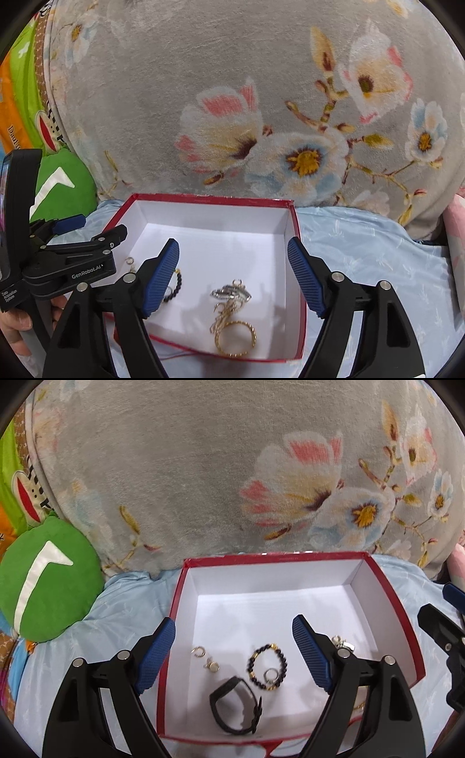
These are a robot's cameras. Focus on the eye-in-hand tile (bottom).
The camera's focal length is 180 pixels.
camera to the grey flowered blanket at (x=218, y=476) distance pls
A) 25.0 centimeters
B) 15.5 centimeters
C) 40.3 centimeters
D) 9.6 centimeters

A

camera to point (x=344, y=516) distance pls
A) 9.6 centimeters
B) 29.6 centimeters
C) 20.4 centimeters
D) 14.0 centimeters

B

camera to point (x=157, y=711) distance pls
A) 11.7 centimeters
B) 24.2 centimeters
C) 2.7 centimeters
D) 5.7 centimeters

A

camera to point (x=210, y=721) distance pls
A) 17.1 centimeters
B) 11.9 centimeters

A

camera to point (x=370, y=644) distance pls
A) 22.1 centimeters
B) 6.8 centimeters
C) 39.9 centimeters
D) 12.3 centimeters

A

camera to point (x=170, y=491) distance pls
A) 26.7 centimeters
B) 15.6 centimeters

A

